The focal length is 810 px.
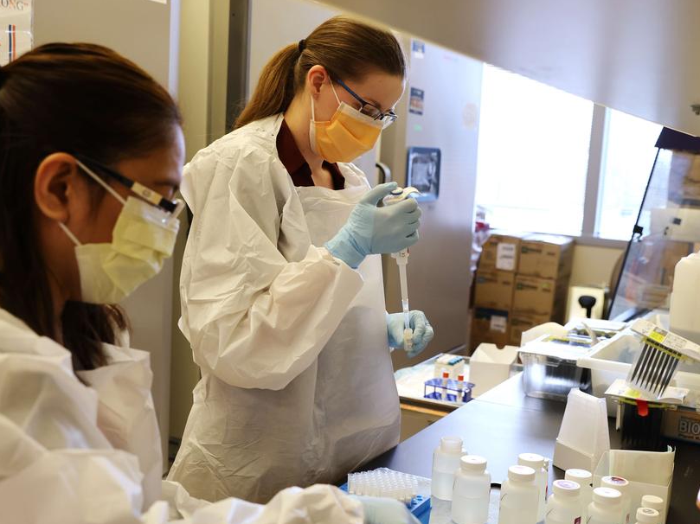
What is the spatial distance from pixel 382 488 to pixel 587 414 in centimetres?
50

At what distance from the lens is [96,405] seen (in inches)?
34.2

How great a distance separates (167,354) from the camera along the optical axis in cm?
258

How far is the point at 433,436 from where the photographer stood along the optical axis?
5.96 feet

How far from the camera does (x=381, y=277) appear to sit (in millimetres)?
1849

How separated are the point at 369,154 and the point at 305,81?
69.8 inches

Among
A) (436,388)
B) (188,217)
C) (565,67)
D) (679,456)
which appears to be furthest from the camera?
(188,217)

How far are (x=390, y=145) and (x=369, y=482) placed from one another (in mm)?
2555

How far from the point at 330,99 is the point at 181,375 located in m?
1.61

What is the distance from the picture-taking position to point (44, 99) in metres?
0.92

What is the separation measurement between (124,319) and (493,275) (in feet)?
13.3

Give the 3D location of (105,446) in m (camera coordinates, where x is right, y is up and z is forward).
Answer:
(-0.27, -0.20, 0.86)

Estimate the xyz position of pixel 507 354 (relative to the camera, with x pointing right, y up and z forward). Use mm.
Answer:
(550, -323, 2835)

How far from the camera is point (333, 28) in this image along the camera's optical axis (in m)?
1.66

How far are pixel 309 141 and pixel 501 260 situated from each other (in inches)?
139

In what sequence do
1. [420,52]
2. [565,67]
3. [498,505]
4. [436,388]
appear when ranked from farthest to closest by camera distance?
[420,52]
[436,388]
[498,505]
[565,67]

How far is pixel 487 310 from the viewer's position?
5.13 m

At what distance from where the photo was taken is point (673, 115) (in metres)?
1.23

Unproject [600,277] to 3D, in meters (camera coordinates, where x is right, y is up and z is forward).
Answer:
(1.64, -0.11, 5.35)

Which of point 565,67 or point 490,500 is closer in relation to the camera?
point 565,67

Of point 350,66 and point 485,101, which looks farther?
point 485,101

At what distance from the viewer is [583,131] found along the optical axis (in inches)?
219
